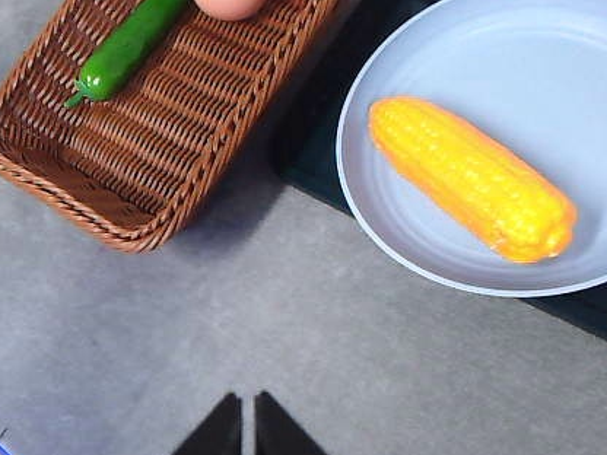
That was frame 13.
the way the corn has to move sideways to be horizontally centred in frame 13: left.
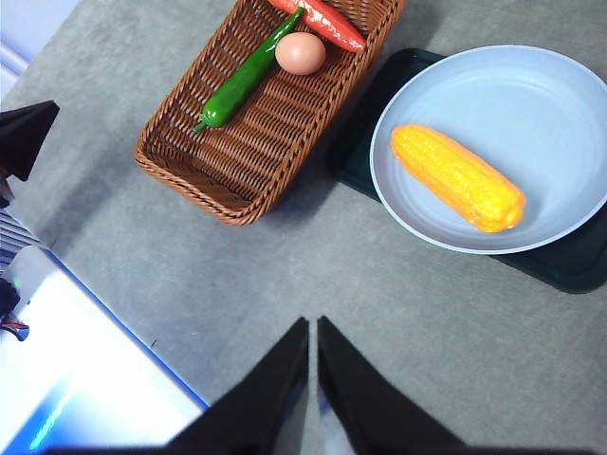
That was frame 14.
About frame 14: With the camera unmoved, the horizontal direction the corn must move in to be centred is left.
